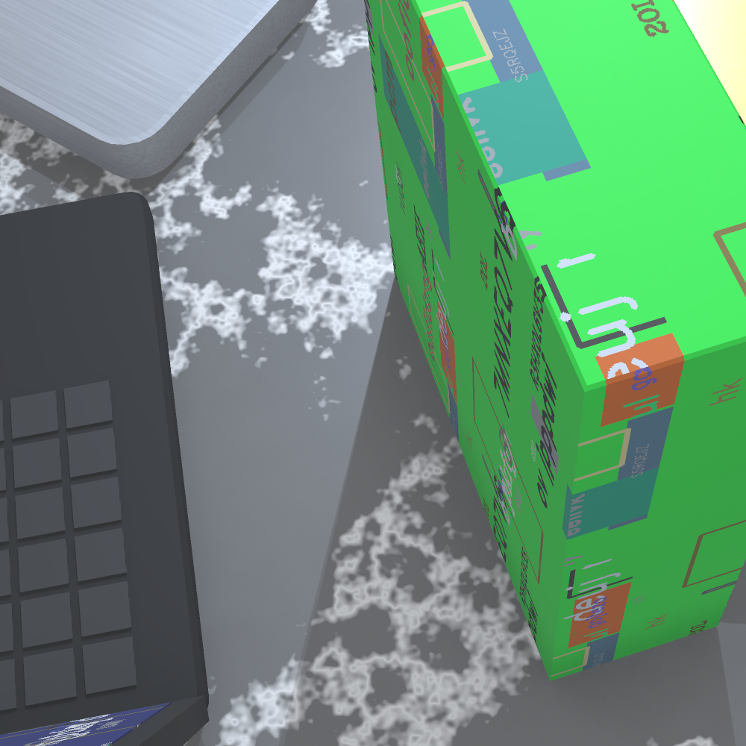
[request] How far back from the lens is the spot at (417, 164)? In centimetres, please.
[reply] 39.5
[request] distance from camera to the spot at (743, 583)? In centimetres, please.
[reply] 45.7
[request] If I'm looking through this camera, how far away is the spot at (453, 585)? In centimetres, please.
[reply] 46.4
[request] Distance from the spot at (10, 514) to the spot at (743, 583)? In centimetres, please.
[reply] 24.3
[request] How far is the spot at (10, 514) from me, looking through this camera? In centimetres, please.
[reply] 47.5
